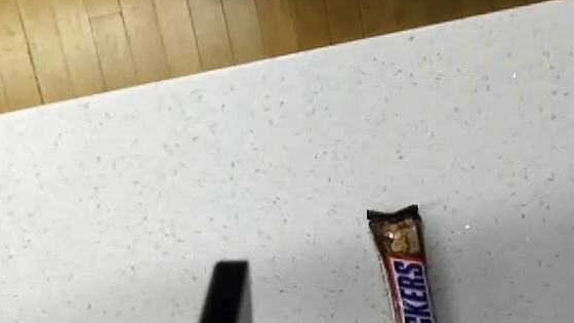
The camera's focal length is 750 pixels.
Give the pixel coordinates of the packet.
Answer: <409, 296>
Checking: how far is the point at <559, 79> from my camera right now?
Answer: 18.7 in.
